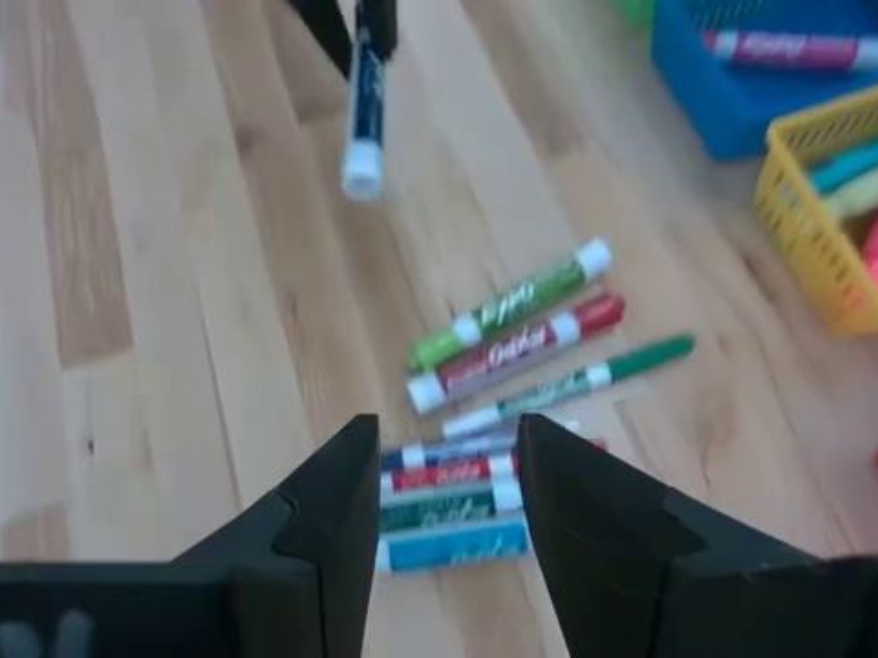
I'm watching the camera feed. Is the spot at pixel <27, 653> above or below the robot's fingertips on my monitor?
Below.

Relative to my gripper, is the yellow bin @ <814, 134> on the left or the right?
Right.

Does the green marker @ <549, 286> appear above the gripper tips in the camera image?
Yes.

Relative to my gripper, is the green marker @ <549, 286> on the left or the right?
Right.

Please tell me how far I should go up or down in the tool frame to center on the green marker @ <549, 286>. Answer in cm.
Down 3.2cm.

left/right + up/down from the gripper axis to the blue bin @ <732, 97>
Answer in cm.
Right 16.0cm; up 6.2cm.

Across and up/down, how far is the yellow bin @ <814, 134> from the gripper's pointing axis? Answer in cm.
Right 20.1cm; up 4.5cm.

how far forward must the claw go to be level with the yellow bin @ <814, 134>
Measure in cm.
21.7cm.

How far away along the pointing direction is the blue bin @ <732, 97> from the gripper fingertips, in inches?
8.8in.

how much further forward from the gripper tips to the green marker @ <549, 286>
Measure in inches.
8.2in.

